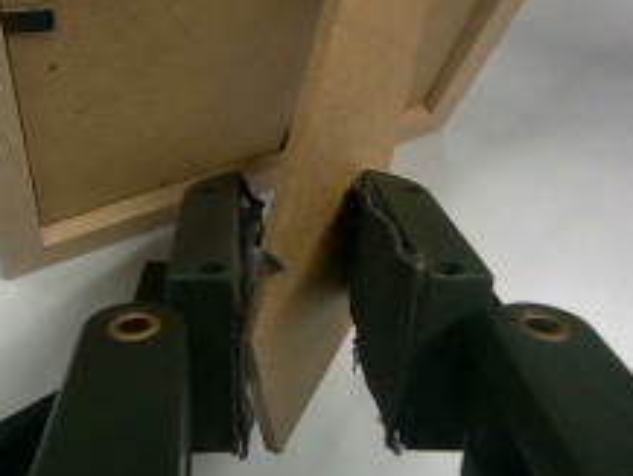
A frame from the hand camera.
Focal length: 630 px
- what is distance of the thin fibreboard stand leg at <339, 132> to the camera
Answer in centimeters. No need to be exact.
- Somewhere near 9 centimeters.
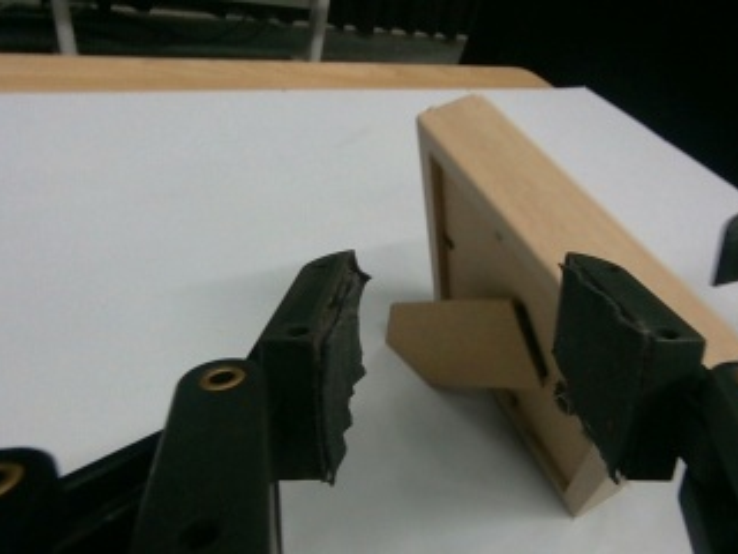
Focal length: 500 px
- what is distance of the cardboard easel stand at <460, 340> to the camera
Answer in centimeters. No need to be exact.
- Somewhere near 20 centimeters.
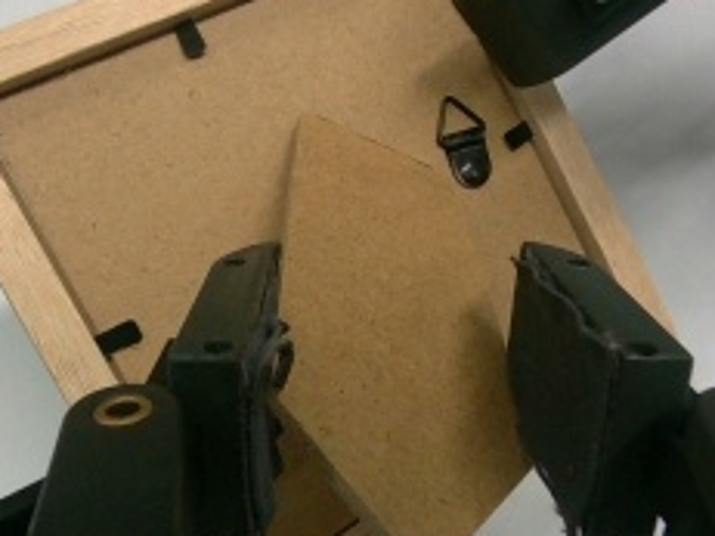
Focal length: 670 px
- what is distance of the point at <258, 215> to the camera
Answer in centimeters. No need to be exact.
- Somewhere near 12 centimeters.
